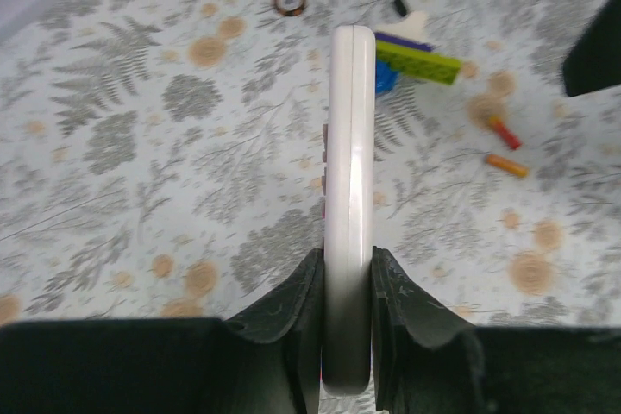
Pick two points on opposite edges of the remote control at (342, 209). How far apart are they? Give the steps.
Actual size ≈ 1.6 cm
Edges: (325, 209), (373, 210)
Size in pixels = √((373 − 325)² + (210 − 209)²) = 48 px
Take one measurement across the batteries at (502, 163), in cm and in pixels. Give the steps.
Actual size ≈ 4.4 cm
Edges: (486, 157), (527, 174)
Size in pixels = √((527 − 486)² + (174 − 157)²) = 44 px
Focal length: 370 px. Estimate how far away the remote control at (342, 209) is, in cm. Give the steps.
Depth = focal length × actual size ÷ size in pixels = 370 × 1.6 ÷ 48 = 12.3 cm
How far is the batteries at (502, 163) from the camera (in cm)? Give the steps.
Depth = focal length × actual size ÷ size in pixels = 370 × 4.4 ÷ 44 = 37.0 cm
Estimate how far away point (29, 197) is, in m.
0.360
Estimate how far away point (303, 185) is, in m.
0.369
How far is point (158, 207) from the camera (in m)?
0.359
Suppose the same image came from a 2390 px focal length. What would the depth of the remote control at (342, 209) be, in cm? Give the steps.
Depth = focal length × actual size ÷ size in pixels = 2390 × 1.6 ÷ 48 = 79.7 cm
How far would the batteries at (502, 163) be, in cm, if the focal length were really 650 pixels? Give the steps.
Depth = focal length × actual size ÷ size in pixels = 650 × 4.4 ÷ 44 = 65.0 cm
